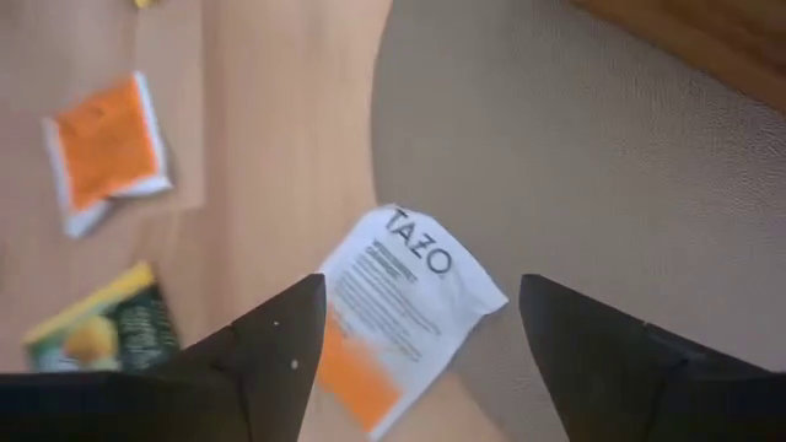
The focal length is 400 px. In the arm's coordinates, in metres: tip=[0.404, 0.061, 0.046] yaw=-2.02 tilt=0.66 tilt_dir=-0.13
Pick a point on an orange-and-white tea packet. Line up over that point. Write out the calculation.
Orange-and-white tea packet: pixel (399, 312)
Where the gripper would land: (448, 303)
Gap right in the image ≈ -0.020 m
Gap up in the image ≈ -0.003 m
Image right, in the arm's axes = (cos(yaw), sin(yaw)) = (cos(-2.02), sin(-2.02)) = (-0.434, -0.901)
Image up, in the arm's axes = (-sin(yaw), cos(yaw)) = (0.901, -0.434)
Move = gap right * image right + gap up * image up = -0.020 * (-0.434, -0.901) + (-0.003) * (0.901, -0.434) = (0.006, 0.019) m
Goal = tip + move = (0.404, 0.061) + (0.006, 0.019) = (0.410, 0.080) m
Distance to move = sqrt(0.006^2 + 0.019^2) = 0.01992 m
Lined up already (within 0.02 m)? 0.01992 < 0.02, so yes
